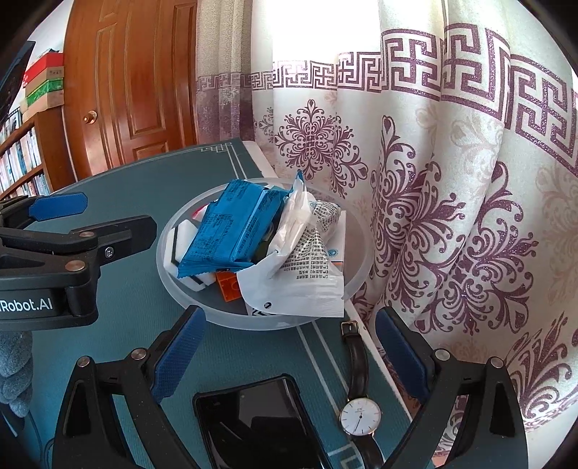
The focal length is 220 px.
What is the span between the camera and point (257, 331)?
174mm

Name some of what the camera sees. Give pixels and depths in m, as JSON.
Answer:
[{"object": "phone", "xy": [253, 422], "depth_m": 0.111}]

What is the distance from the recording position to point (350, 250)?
23.0cm

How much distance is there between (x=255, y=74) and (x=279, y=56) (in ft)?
0.69

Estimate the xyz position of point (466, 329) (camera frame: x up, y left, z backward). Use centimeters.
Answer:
(-6.7, -13.8, -12.4)

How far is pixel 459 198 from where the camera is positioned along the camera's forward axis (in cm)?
8.9

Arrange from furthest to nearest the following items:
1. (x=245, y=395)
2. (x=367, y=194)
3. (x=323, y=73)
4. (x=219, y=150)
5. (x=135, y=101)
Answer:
(x=135, y=101), (x=219, y=150), (x=323, y=73), (x=367, y=194), (x=245, y=395)

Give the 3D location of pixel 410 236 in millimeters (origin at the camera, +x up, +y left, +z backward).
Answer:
(5, -80, -132)

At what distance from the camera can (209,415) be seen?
11.2 cm

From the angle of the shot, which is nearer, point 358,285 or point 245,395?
point 245,395

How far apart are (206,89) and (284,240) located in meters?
0.61

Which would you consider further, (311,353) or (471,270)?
(311,353)

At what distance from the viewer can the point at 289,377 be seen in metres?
0.14

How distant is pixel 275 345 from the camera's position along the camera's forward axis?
0.546 feet

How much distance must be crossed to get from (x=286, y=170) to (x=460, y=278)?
327 mm

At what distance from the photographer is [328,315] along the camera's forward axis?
13.4cm

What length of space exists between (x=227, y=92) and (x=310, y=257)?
0.59 m

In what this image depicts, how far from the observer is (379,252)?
0.594 feet
